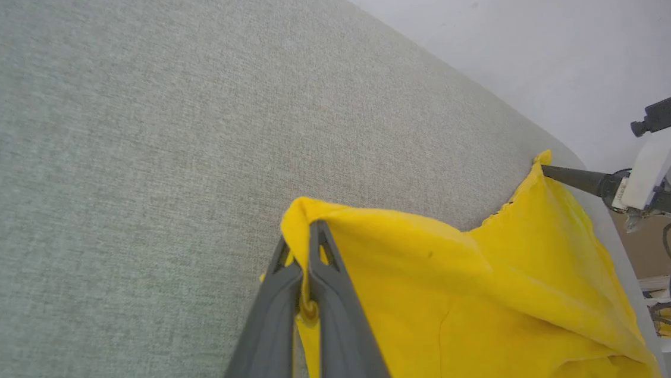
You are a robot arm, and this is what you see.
Operator: Seen from the camera, which is farther off, the spot at 218,180 or the white wall at 532,27?
Robot: white wall at 532,27
Operator: what is distance between the spot at 101,343 and the white wall at 532,27
[cm] No need to be exact.
Robot: 66
Operator: dist the spot at 218,180 to the spot at 555,226? [cm] No need to be exact.
Robot: 35
Operator: How far back from the lens is the spot at 319,287? [cm] No need to be exact.
Robot: 7
